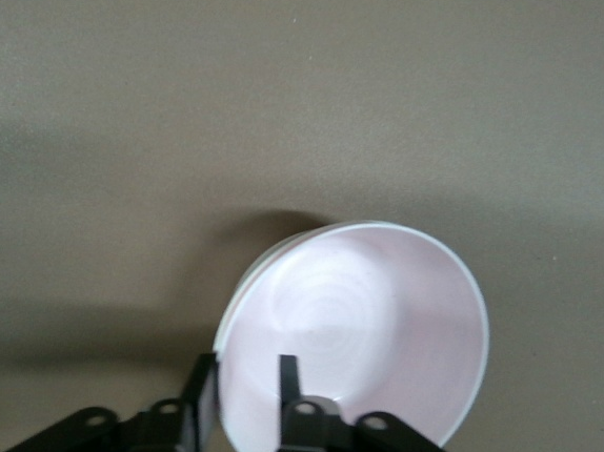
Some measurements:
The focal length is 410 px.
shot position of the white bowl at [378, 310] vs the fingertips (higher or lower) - Higher.
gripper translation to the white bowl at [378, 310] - 6 cm to the right; 2 cm up; 4 cm forward.
